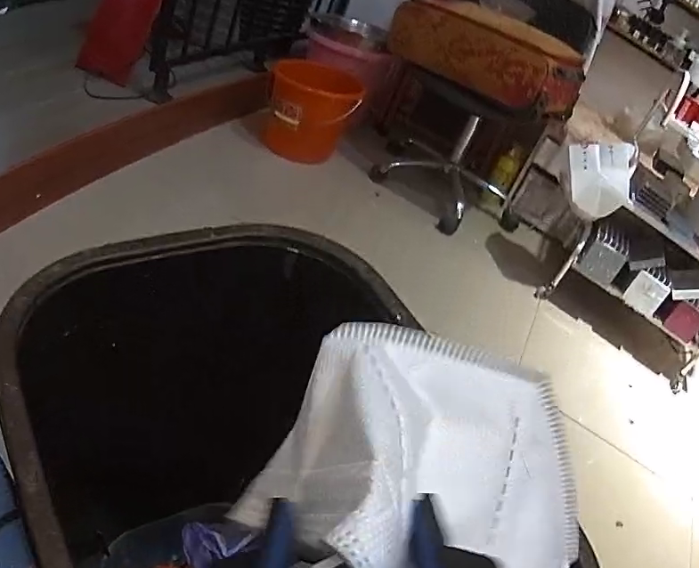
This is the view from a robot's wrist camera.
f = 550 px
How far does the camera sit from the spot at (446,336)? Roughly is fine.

1.2 m.

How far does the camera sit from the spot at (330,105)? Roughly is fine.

1.5 m.

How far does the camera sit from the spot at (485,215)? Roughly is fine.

1.8 m.

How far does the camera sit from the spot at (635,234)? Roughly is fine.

1.4 m.

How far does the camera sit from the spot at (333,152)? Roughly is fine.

1.7 m.

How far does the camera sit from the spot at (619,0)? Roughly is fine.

1.6 m.

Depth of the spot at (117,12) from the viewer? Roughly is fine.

1.4 m.

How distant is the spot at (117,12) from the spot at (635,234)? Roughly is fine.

1.6 m.

